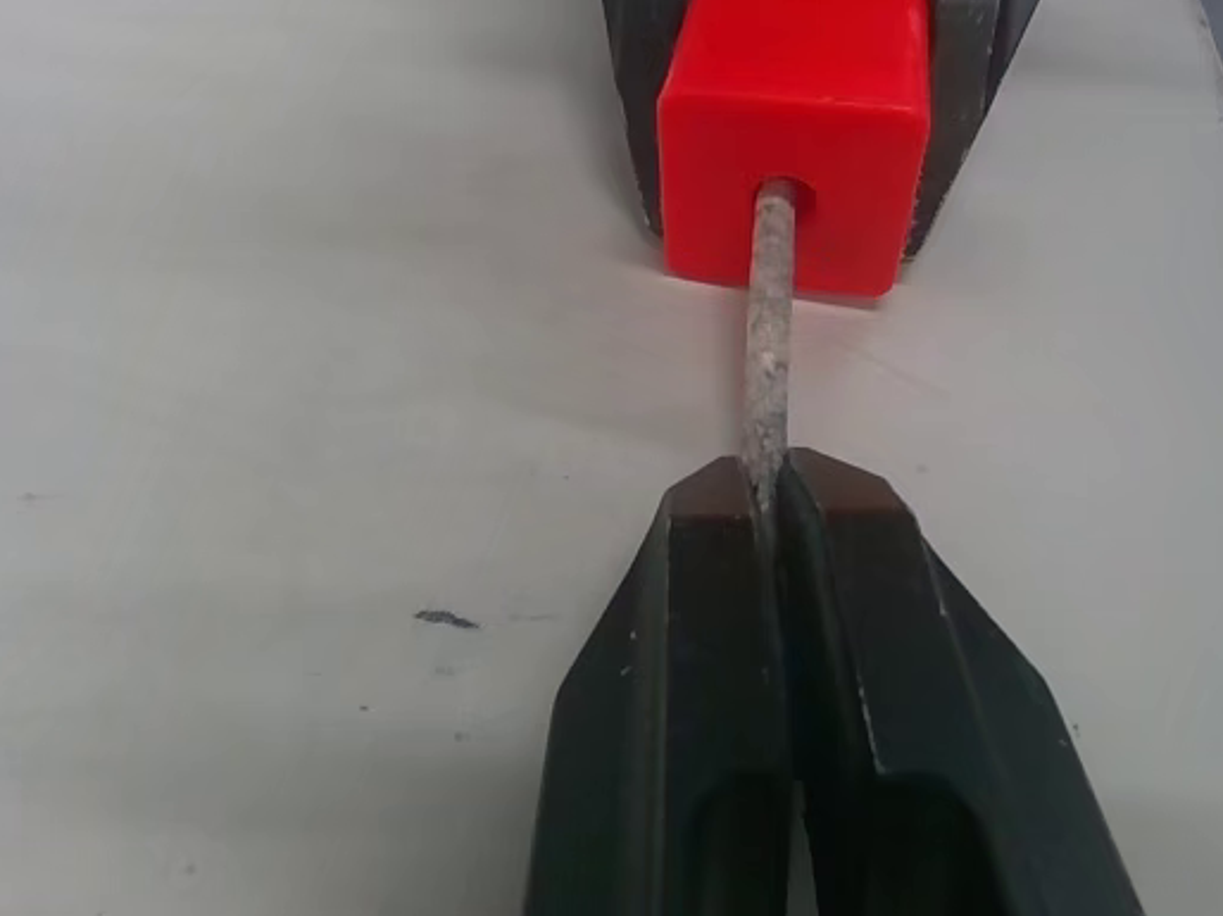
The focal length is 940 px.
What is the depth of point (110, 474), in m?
0.10
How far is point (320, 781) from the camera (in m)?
0.09
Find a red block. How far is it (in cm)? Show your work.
Position in the image: (803, 60)
Edges: (661, 114), (926, 136)
Apparent size = sqrt((926 - 661)**2 + (136 - 114)**2) = 266 px
Physical size ~ 2.9 cm
Depth = focal length * physical size / apparent size = 940 * 2.9 / 266 = 10.2 cm
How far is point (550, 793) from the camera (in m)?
0.06
